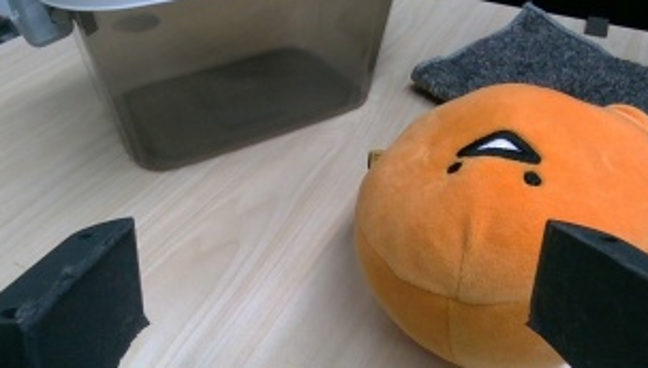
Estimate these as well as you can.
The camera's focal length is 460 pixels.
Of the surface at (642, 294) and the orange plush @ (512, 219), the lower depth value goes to the surface at (642, 294).
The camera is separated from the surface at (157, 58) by 26.4 cm.
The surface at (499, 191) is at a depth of 15.3 cm.
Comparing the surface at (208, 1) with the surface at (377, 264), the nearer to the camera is the surface at (377, 264).
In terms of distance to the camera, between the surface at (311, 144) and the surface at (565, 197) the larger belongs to the surface at (311, 144).
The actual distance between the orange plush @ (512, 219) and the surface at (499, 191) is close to 1.0 cm.
